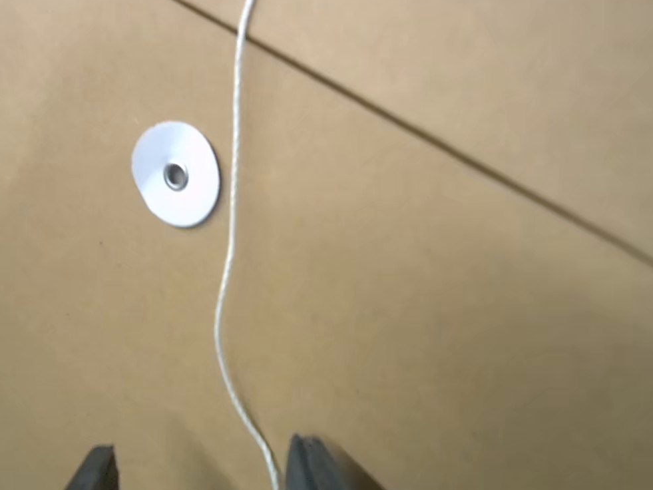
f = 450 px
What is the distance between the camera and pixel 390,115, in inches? It's roughly 3.2 in from the lens.
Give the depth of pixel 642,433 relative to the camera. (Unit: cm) The depth is 8.0 cm.
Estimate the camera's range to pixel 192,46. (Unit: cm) Depth: 9.3 cm.
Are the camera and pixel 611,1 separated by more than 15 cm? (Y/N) N
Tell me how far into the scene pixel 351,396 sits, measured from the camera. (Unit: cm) 9.7 cm.
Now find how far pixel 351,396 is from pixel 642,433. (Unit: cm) Roughly 4.2 cm.
